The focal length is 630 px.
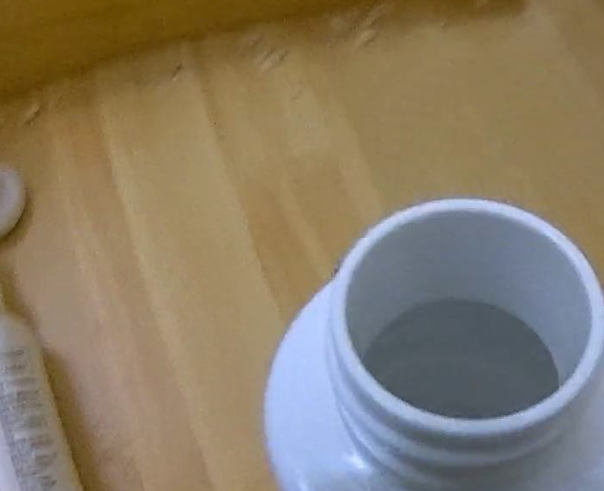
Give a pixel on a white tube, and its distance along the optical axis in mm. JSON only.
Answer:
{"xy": [0, 417], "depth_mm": 176}

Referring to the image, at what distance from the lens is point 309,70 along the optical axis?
0.276 m

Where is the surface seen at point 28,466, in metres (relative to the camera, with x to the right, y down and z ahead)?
(-0.087, 0.061, 0.175)

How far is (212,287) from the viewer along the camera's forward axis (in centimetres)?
23.7

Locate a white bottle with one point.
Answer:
[455, 400]

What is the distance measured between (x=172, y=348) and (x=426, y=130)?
0.139 metres

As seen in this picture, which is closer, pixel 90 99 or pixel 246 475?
pixel 246 475

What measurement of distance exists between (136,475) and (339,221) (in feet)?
0.401

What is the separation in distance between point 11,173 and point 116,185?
45mm

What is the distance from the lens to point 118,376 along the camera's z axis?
22.1 centimetres

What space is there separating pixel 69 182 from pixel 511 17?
0.220 meters

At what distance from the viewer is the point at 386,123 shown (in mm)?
270

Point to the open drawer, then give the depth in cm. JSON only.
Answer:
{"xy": [356, 142], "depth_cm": 26.6}

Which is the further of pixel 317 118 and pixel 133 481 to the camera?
pixel 317 118

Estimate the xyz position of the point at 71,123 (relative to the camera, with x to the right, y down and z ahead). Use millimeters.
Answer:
(-99, -55, 256)

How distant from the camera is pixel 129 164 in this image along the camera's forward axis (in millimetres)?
251

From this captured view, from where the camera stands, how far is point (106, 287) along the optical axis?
0.232 metres

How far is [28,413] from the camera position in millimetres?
183

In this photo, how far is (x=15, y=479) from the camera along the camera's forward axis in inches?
6.70
